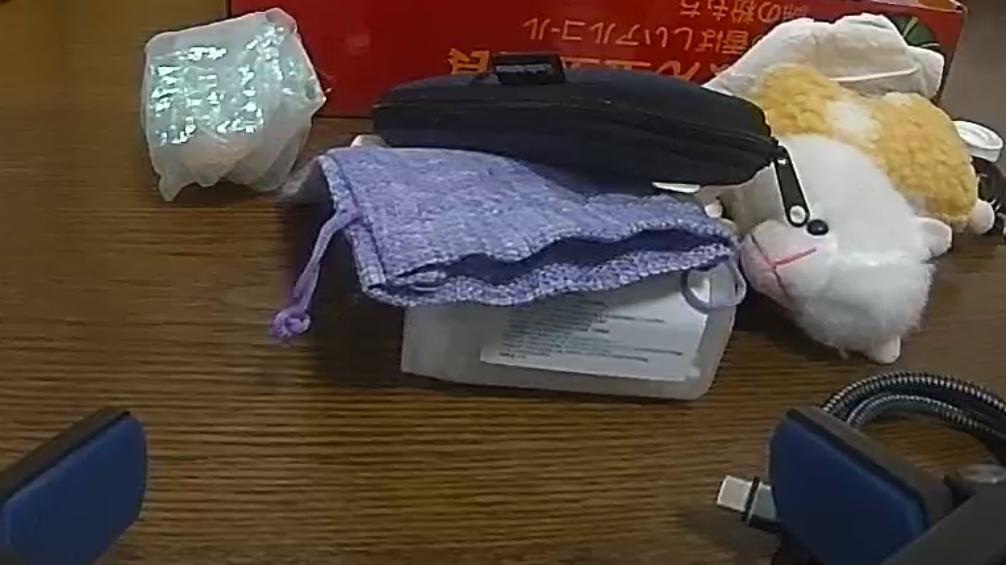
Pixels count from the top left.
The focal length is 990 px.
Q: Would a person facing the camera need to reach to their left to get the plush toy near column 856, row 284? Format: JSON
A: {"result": "yes"}
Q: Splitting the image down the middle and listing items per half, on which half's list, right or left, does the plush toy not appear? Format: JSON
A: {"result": "left"}
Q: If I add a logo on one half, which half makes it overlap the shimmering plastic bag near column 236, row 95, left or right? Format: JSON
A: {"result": "left"}
